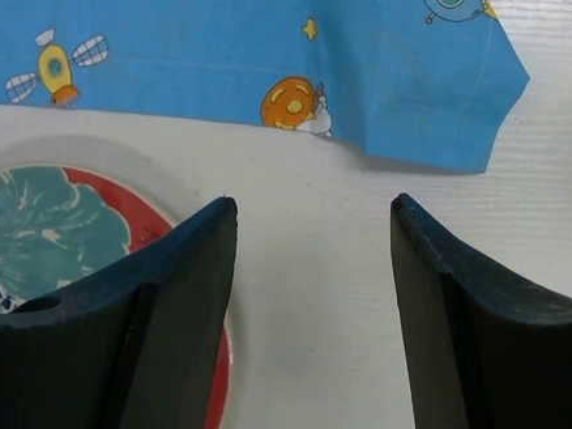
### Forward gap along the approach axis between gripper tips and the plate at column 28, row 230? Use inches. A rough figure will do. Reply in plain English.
3 inches ahead.

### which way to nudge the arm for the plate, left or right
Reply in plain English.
Easy: left.

